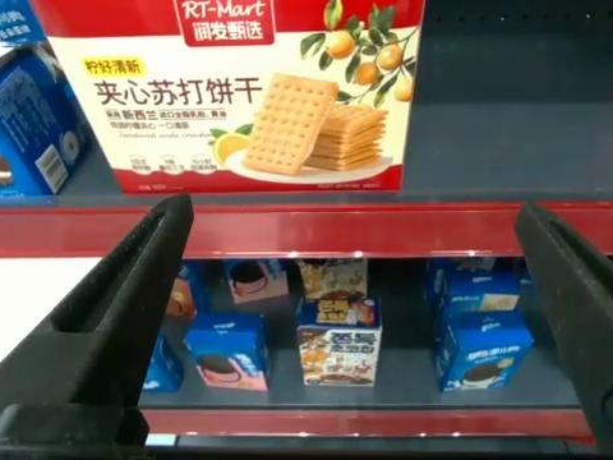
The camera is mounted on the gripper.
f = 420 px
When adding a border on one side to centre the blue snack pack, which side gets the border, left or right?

Right.

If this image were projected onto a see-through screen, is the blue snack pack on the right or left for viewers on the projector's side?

Right.

